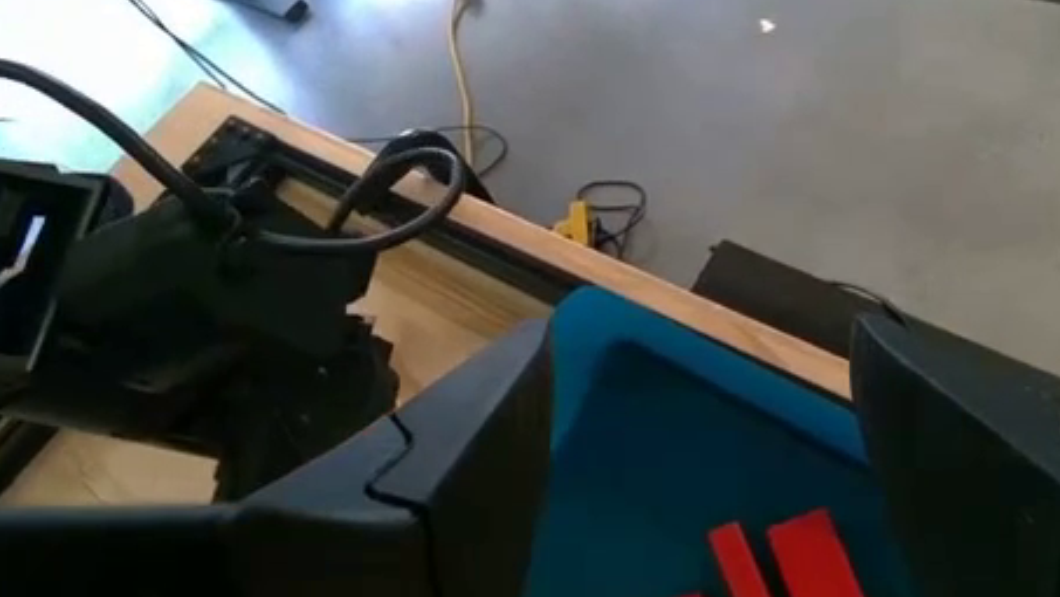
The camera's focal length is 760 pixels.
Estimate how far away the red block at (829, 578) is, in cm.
33.5
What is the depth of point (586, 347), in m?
0.43
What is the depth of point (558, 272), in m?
0.48
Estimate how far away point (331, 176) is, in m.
0.58
